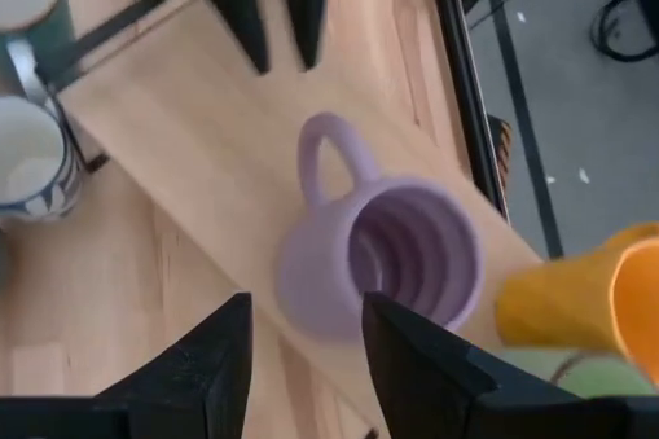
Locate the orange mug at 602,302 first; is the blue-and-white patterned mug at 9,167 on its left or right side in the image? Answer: Left
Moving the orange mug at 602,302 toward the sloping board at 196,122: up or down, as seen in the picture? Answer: Up
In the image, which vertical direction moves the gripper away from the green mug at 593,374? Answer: Up
